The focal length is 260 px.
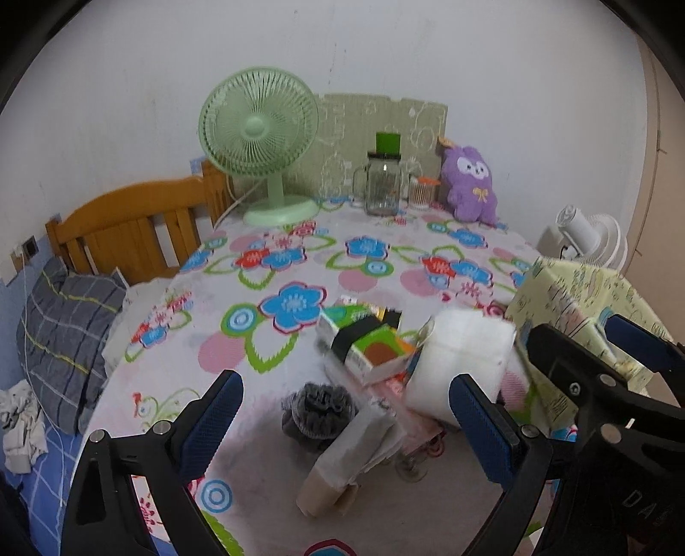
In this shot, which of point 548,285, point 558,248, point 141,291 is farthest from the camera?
point 558,248

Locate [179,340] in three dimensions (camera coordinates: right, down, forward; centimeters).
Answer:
(-19.4, 4.9, 26.1)

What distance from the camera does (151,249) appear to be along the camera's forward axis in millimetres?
666

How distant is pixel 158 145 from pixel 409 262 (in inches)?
28.61

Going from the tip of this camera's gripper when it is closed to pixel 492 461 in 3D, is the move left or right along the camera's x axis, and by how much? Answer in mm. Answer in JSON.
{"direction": "right", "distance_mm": 50}

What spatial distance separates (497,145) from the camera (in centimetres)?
55.6

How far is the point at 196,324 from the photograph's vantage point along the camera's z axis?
28.2 cm

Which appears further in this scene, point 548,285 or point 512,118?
point 512,118

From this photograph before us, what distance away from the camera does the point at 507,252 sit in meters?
0.441

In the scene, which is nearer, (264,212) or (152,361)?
(152,361)

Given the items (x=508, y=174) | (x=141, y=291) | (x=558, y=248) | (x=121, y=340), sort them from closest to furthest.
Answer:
(x=121, y=340)
(x=141, y=291)
(x=508, y=174)
(x=558, y=248)

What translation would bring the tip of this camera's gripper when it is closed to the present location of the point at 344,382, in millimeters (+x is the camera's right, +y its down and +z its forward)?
(0, 30, 65)

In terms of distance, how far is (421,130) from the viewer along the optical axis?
1.799 feet

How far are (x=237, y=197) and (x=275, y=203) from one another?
0.179 meters

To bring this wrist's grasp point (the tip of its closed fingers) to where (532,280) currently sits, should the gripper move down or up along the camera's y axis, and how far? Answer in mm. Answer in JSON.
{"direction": "up", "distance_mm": 55}

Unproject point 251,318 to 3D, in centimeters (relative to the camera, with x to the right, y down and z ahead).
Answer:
(-10.9, 2.3, 29.3)

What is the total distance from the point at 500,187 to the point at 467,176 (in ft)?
0.691

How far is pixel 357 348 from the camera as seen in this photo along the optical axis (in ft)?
0.620

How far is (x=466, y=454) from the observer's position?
0.168 meters

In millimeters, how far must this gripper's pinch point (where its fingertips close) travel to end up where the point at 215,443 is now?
73

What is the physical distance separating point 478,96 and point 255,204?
2.132ft

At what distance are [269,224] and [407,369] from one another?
0.418m

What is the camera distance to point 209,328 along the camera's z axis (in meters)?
0.278

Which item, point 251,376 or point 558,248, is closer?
point 251,376

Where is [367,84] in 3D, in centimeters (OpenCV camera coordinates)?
(5.1, -51.3, 47.3)

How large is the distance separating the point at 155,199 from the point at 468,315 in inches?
31.35

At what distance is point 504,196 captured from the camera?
2.133 ft
